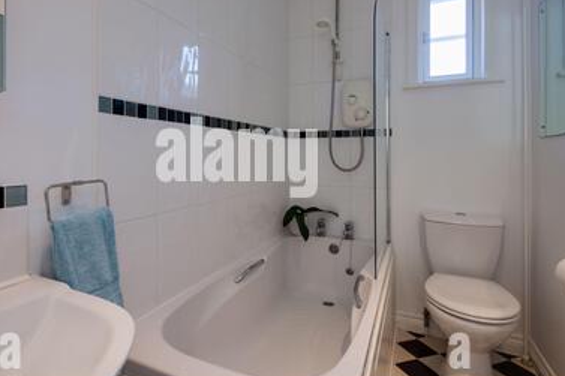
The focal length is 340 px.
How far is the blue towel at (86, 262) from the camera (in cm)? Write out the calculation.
Endpoints: (104, 206), (115, 303)
Physical size ≈ 28.8 cm
Size in pixels = √((115 - 104)² + (303 - 206)²) = 98 px
Distance from the camera = focal length · physical size / size in pixels = 340 · 28.8 / 98 = 99.9 cm
